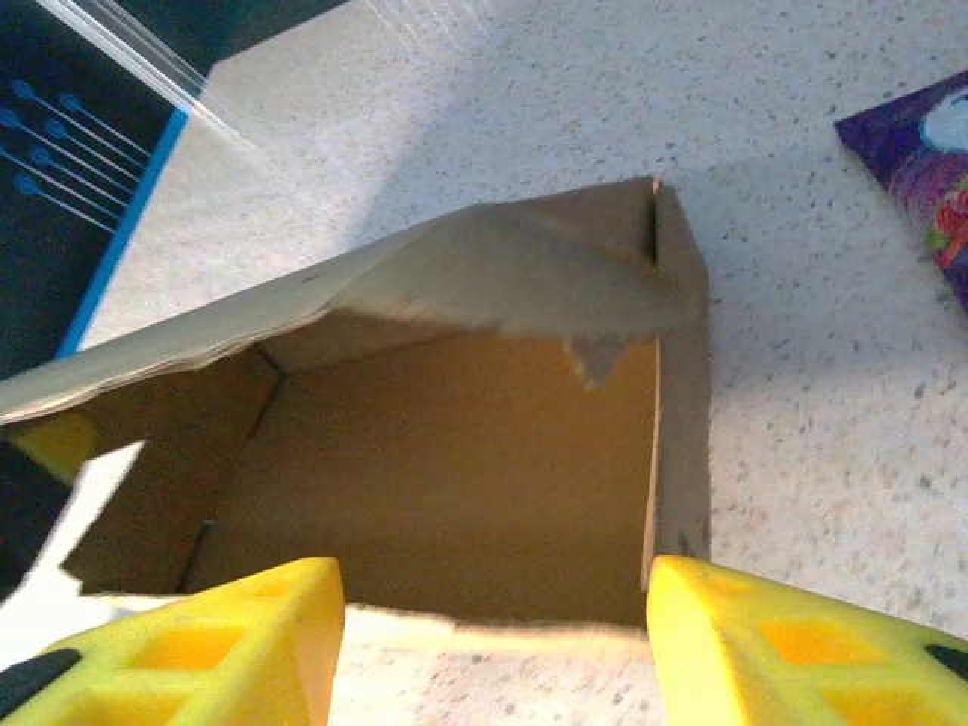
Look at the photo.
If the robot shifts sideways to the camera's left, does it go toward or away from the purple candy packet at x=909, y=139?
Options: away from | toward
away from
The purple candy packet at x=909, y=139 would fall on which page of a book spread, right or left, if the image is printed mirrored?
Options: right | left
left
